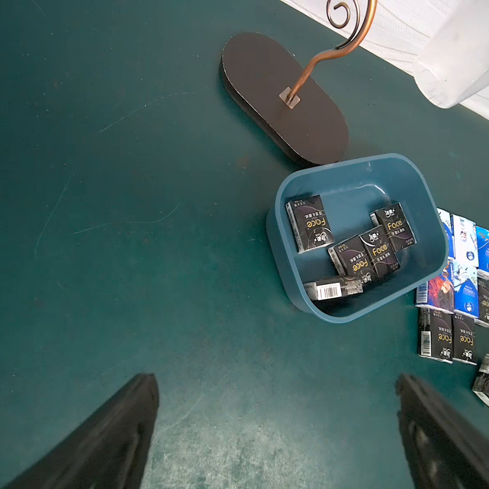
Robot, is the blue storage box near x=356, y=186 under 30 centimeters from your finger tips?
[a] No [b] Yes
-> [a]
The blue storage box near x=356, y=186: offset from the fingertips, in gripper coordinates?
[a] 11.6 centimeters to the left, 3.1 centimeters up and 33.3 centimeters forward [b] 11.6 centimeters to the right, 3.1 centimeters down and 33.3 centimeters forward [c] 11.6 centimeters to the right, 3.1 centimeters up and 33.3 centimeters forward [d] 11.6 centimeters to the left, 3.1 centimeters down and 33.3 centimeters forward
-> [b]
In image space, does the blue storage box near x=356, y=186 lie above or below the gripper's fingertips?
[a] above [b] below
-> [a]
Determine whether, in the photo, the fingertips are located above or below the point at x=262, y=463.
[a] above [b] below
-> [a]
